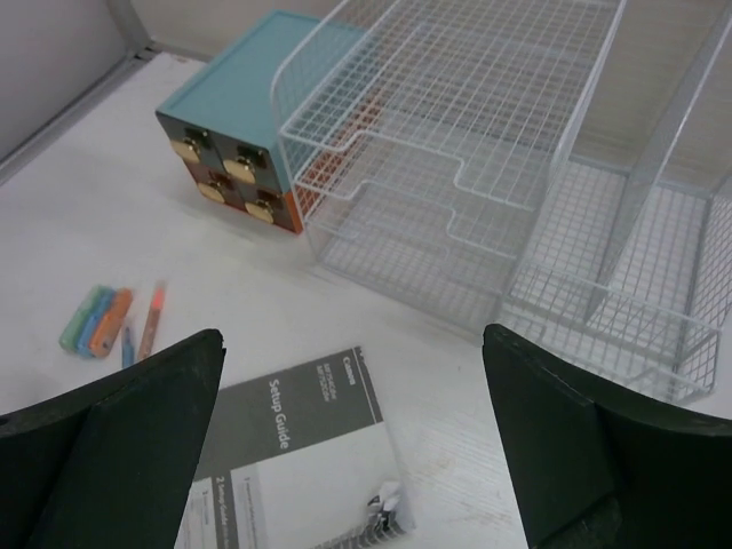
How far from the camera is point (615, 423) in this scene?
2.75 inches

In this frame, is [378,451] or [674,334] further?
[674,334]

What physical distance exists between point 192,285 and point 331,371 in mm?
212

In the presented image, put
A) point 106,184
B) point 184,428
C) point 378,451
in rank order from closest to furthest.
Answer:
point 184,428 → point 378,451 → point 106,184

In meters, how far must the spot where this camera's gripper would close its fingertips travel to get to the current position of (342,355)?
0.34

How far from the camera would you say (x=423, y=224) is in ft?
1.87

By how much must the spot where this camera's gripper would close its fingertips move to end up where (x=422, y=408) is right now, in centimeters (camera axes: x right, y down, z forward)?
(5.9, 11.1, 30.0)

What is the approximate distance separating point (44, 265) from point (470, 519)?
0.59m

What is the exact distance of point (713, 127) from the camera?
49.6 cm

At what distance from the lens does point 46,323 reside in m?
0.54

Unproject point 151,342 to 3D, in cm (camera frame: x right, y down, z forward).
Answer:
(-24.6, 7.4, 51.0)

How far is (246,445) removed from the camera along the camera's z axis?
1.437 feet

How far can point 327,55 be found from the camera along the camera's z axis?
0.54 m

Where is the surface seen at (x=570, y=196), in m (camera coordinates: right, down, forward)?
(0.258, -0.104, 0.576)

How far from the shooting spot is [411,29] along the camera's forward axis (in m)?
0.57

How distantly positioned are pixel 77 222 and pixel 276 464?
0.45 metres

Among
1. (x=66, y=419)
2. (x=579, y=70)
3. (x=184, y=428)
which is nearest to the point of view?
(x=66, y=419)

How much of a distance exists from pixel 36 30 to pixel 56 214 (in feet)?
1.32

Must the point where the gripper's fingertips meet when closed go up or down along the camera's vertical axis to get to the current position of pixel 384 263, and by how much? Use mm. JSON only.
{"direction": "up", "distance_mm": 36}

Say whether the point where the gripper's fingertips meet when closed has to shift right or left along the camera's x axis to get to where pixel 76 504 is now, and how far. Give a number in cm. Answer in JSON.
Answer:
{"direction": "left", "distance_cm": 4.4}

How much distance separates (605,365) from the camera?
0.46 meters

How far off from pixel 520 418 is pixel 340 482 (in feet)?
1.14

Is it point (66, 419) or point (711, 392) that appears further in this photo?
point (711, 392)

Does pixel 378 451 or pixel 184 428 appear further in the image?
pixel 378 451

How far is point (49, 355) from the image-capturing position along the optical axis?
51.5 centimetres

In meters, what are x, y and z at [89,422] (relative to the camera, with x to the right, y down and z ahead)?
(-0.049, 0.025, 0.078)

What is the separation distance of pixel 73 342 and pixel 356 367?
31.6 cm
